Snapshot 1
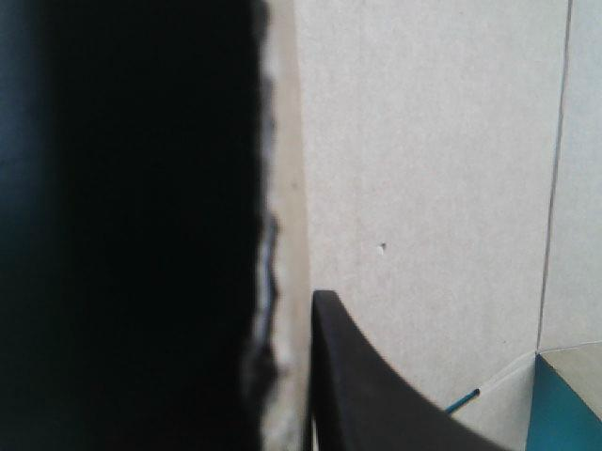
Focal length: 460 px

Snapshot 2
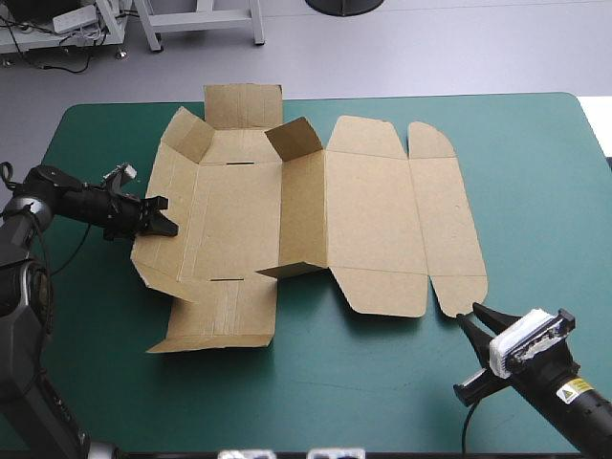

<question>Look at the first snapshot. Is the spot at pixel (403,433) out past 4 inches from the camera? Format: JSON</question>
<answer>{"result": false}</answer>
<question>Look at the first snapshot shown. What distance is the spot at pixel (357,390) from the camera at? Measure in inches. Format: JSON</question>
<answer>{"result_in": 3}</answer>
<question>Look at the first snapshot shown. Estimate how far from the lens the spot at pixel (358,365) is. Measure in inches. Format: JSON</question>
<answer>{"result_in": 3}</answer>
